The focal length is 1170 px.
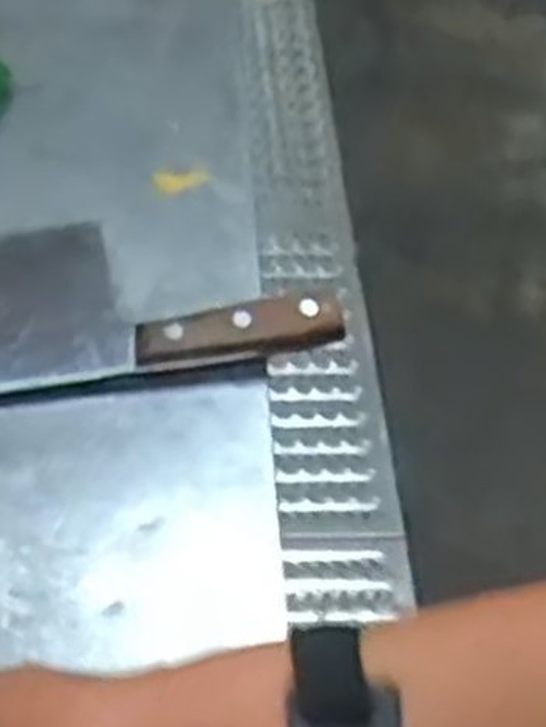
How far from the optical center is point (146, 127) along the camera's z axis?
2.498 ft

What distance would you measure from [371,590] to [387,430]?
0.244 meters

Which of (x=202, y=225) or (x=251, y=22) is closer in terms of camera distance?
(x=202, y=225)

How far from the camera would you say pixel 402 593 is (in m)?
1.510

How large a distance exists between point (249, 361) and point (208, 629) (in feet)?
0.557

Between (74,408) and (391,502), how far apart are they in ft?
3.338

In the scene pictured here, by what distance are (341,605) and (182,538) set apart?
95.5cm

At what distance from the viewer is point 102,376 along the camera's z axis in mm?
635

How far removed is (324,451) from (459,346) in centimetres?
23.5

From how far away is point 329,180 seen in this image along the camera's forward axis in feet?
6.579

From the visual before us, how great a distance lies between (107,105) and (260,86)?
1465 mm

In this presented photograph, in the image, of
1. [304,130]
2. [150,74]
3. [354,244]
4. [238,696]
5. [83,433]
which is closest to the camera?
[238,696]

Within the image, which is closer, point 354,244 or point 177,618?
point 177,618

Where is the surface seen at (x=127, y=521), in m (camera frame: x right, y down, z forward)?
(-0.074, 0.080, 0.589)

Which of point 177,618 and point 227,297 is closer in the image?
point 177,618

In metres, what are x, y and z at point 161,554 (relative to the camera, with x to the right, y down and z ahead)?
(-0.055, 0.095, 0.575)

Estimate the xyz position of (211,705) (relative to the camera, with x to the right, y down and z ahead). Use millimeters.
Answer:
(-21, 119, 398)

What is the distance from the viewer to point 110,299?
2.161 feet

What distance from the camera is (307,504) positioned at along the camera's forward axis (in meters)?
1.597

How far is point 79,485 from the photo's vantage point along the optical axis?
0.598 m

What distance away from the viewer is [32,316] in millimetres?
644

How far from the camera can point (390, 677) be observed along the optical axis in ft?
1.247

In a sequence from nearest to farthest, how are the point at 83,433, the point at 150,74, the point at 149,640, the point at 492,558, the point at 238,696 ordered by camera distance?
1. the point at 238,696
2. the point at 149,640
3. the point at 83,433
4. the point at 150,74
5. the point at 492,558
